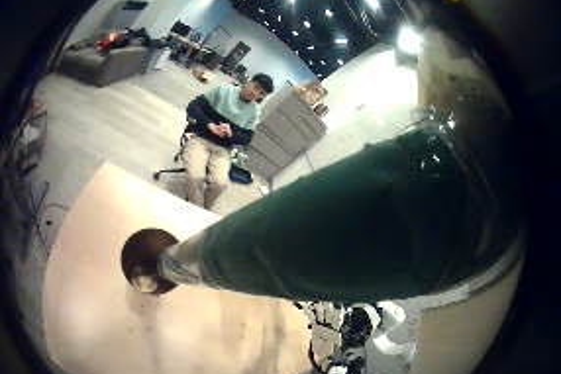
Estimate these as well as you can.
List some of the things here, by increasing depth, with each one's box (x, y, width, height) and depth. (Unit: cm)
- office chair: [153, 119, 41, 61], 116.7 cm
- gray cabinet: [247, 84, 79, 96], 191.8 cm

